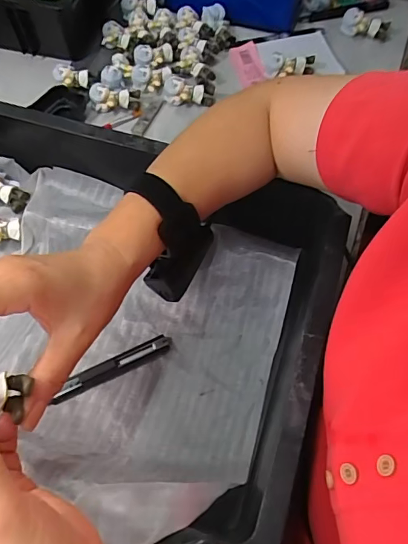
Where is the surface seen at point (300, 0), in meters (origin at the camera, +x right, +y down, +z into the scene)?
(0.129, -0.364, 0.597)

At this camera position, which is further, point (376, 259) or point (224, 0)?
point (224, 0)

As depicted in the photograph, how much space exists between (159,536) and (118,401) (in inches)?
5.92

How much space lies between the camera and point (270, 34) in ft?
1.92

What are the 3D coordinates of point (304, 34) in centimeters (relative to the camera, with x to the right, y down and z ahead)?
(13.3, -31.3, 58.6)

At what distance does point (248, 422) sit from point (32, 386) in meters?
0.21

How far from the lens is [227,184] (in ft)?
1.17

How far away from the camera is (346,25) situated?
585 millimetres

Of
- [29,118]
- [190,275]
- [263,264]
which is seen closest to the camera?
[190,275]

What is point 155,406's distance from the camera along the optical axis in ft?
1.30

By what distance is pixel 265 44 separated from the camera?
0.58m

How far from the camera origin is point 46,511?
20.8 cm

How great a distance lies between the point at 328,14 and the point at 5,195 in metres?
0.49

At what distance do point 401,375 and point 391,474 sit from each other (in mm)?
55

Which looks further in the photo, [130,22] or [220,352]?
[130,22]

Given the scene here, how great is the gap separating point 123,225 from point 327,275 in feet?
0.55

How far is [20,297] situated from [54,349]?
0.118 ft

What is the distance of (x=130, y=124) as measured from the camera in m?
0.56

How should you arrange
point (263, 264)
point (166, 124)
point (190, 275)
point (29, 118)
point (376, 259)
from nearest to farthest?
point (376, 259)
point (190, 275)
point (263, 264)
point (29, 118)
point (166, 124)

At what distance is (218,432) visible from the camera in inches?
15.12

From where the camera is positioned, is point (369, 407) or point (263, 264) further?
point (263, 264)

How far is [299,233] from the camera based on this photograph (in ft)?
1.51

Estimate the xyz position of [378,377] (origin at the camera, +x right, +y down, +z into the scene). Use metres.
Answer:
(0.105, 0.064, 0.270)
